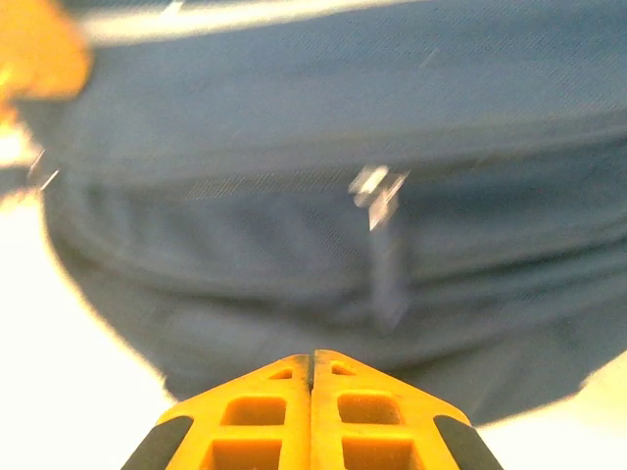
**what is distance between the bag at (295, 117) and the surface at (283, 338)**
roughly 0.08 m

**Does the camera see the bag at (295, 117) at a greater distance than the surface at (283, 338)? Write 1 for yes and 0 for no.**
0

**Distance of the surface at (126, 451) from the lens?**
Depth: 0.21 m.

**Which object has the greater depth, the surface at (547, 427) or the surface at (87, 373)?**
The surface at (87, 373), it's more distant.

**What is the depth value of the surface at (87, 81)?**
Its depth is about 0.14 m.

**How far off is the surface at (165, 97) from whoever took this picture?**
Roughly 0.13 m.

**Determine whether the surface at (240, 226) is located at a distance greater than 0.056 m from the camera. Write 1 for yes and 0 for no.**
1

